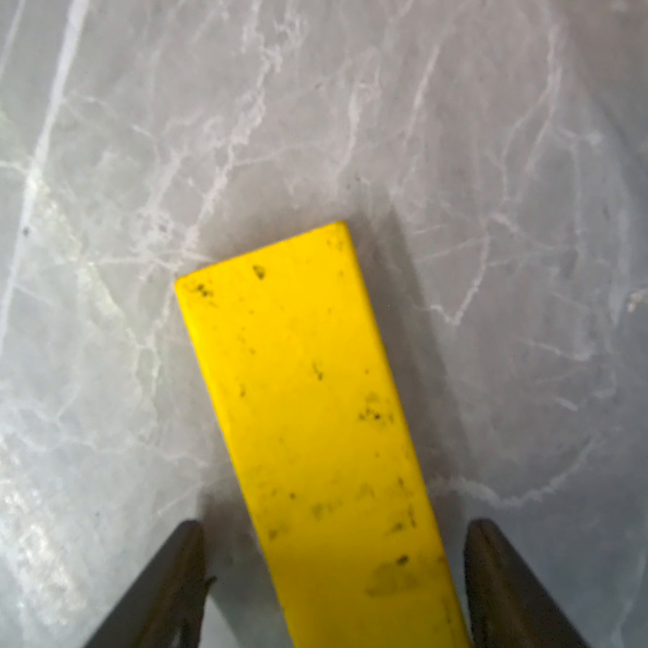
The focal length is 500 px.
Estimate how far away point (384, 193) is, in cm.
9.6
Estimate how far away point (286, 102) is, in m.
0.09
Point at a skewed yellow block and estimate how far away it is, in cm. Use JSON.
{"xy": [280, 321], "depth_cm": 8.2}
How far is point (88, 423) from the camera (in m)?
0.09
